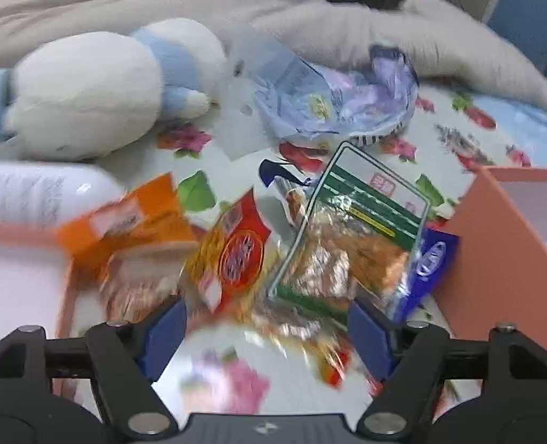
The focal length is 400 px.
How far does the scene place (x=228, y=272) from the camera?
0.267 m

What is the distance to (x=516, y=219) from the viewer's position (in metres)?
0.238

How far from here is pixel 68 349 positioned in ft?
0.277

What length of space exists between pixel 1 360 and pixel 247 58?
1.257ft

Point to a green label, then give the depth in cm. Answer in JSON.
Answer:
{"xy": [355, 224], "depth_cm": 30.9}

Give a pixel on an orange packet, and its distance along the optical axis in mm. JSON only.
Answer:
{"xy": [130, 229], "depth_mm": 238}

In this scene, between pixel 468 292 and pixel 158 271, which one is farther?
pixel 468 292

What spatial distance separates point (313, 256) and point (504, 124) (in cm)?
55.3

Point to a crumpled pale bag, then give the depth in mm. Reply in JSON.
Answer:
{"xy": [323, 101], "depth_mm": 454}

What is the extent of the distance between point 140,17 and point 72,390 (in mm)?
387

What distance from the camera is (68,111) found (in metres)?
0.256

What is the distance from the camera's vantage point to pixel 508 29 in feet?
4.693

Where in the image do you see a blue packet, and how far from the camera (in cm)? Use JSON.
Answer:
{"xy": [430, 266], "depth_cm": 30.3}

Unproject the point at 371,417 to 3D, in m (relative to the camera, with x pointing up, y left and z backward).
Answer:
(-0.035, -0.017, -0.063)

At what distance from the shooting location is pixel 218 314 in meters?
0.253

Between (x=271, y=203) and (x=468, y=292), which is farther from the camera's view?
(x=271, y=203)

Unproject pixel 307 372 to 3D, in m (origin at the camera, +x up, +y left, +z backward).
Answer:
(-0.100, -0.022, -0.251)

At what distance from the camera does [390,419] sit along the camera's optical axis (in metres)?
0.062

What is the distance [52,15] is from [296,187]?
1.211ft

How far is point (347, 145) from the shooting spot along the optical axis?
0.316m

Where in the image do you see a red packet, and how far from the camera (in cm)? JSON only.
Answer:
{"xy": [237, 256], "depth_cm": 28.0}

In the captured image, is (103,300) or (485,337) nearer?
(103,300)
